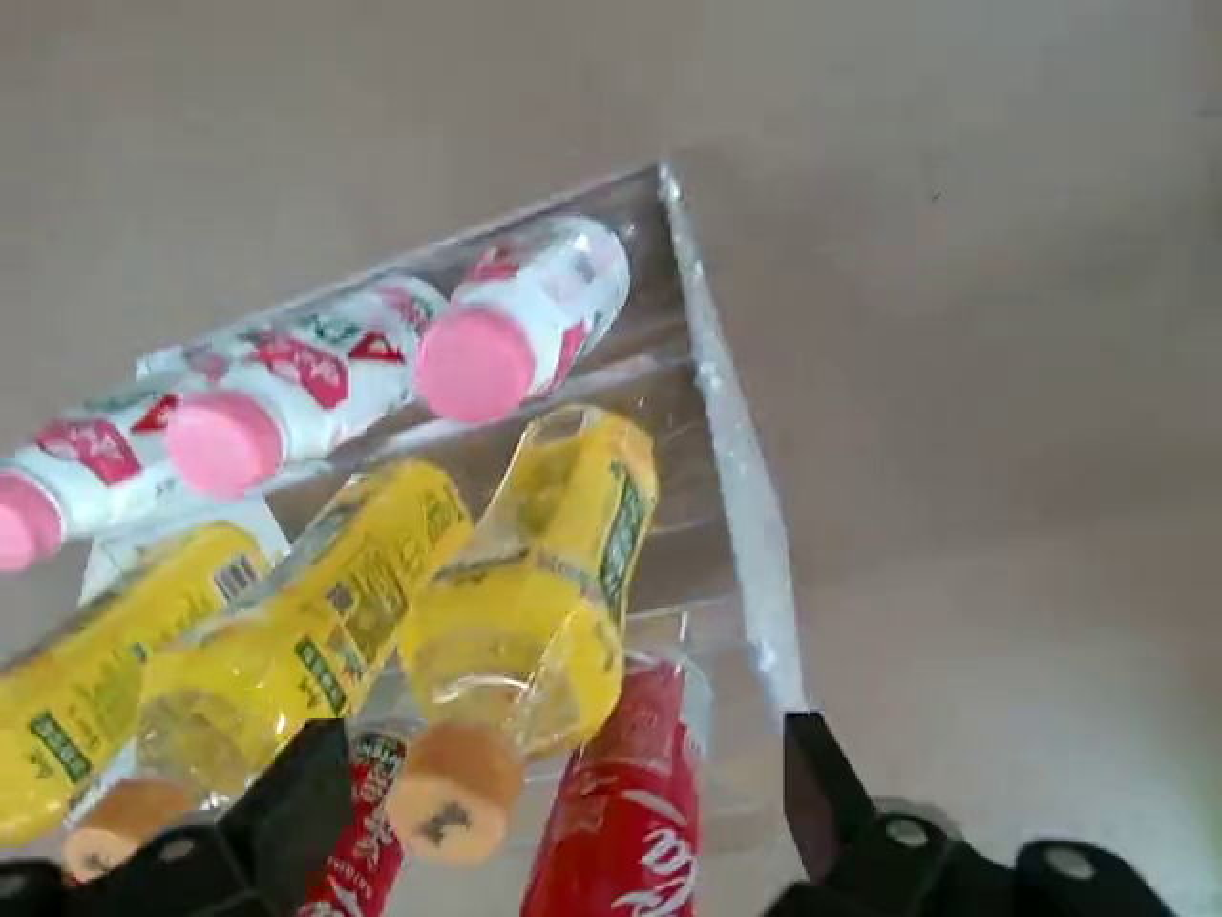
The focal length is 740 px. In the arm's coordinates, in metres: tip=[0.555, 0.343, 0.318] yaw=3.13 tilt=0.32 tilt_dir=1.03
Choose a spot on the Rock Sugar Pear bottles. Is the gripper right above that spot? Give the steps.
Rock Sugar Pear bottles: pixel (535, 572)
Where the gripper would land: (687, 353)
Error right in the picture ≈ -0.025 m
Error up in the picture ≈ -0.002 m
Picture right, in the arm's axes = (cos(yaw), sin(yaw)) = (cos(3.13), sin(3.13)) = (-1.000, 0.012)
Picture up, in the arm's axes = (-sin(yaw), cos(yaw)) = (-0.012, -1.000)
Move = error right * picture right + error up * picture up = -0.025 * (-1.000, 0.012) + (-0.002) * (-0.012, -1.000) = (0.025, 0.002) m
New position = tip + move = (0.555, 0.343) + (0.025, 0.002) = (0.580, 0.345) m
Length of the move = sqrt(0.025^2 + 0.002^2) = 0.025 m
Lined up (within 0.02 m)? 0.025 >= 0.02, so no
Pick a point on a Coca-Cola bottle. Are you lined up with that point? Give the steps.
Coca-Cola bottle: pixel (623, 810)
Where the gripper would land: (687, 353)
Error right in the picture ≈ 0.003 m
Error up in the picture ≈ -0.076 m
Picture right, in the arm's axes = (cos(yaw), sin(yaw)) = (cos(3.13), sin(3.13)) = (-1.000, 0.012)
Picture up, in the arm's axes = (-sin(yaw), cos(yaw)) = (-0.012, -1.000)
Move = error right * picture right + error up * picture up = 0.003 * (-1.000, 0.012) + (-0.076) * (-0.012, -1.000) = (-0.002, 0.076) m
New position = tip + move = (0.555, 0.343) + (-0.002, 0.076) = (0.553, 0.419) m
Length of the move = sqrt((-0.002)^2 + 0.076^2) = 0.076 m
Lined up (within 0.02 m)? 0.076 >= 0.02, so no
